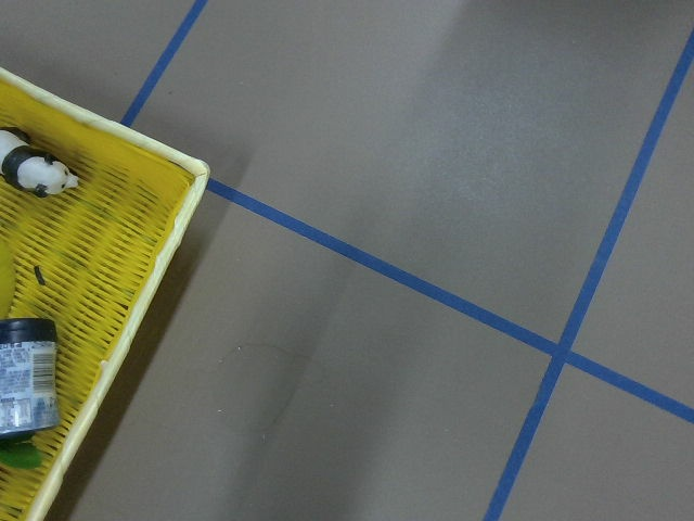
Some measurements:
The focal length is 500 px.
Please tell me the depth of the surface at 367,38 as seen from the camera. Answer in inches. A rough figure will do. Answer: ~17 inches
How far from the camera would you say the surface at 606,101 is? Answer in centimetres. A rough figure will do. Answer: ~41 centimetres
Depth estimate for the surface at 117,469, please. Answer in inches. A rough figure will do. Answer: ~15 inches
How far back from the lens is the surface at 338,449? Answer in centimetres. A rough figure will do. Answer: ~38 centimetres
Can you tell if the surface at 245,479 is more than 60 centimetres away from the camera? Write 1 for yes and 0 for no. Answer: 0
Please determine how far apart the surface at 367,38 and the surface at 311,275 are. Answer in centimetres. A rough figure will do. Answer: ~21 centimetres
